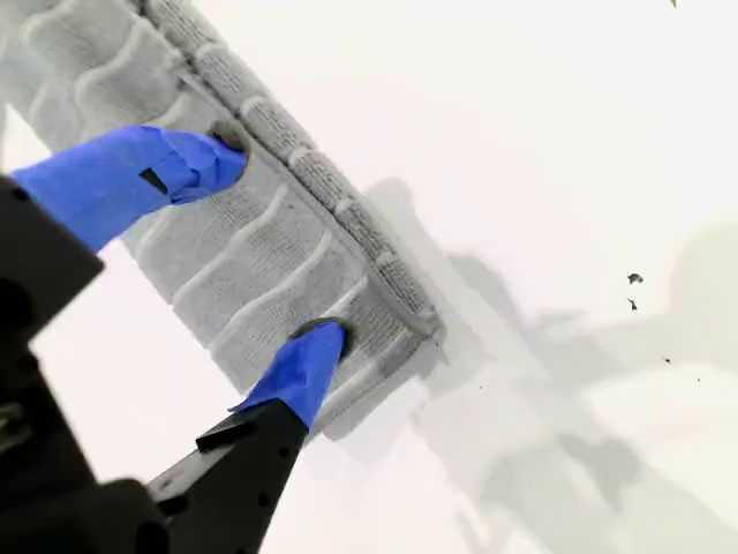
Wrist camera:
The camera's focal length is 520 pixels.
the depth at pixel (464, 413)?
Maybe 21.1 centimetres.
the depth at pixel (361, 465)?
Maybe 23.9 centimetres.
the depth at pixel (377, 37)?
Maybe 17.9 centimetres.
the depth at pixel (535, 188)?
Maybe 17.5 centimetres.
